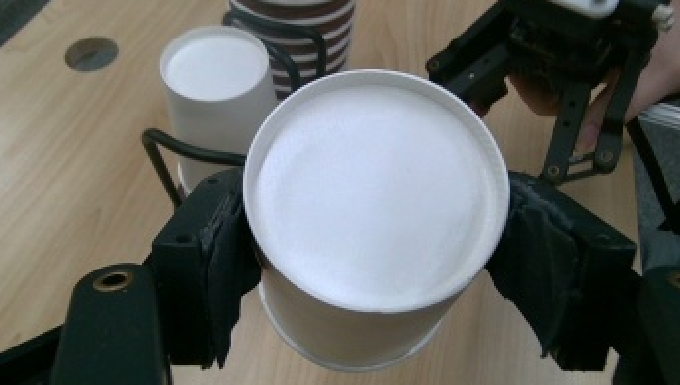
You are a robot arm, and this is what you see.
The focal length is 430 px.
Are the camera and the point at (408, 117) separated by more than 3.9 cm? Yes.
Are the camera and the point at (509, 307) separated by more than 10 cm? Yes.
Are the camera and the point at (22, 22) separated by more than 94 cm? Yes.
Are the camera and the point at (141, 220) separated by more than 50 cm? No.
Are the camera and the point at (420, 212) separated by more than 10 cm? No.
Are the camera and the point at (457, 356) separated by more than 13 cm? Yes.
